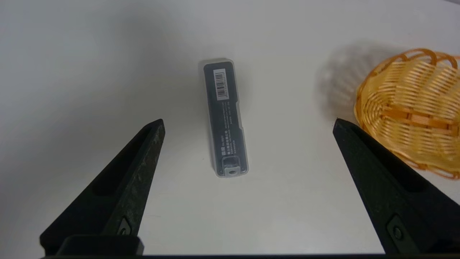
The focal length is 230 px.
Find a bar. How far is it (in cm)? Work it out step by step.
Position in the image: (226, 119)
Endpoints: (208, 120), (240, 115)
Size in the image = √((240 − 208)² + (120 − 115)²) = 32 px
True size ≈ 3.4 cm
Distance = focal length × true size ÷ size in the image = 230 × 3.4 ÷ 32 = 24.4 cm
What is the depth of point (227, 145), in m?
0.250
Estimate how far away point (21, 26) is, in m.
0.273
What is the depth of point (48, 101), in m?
0.268
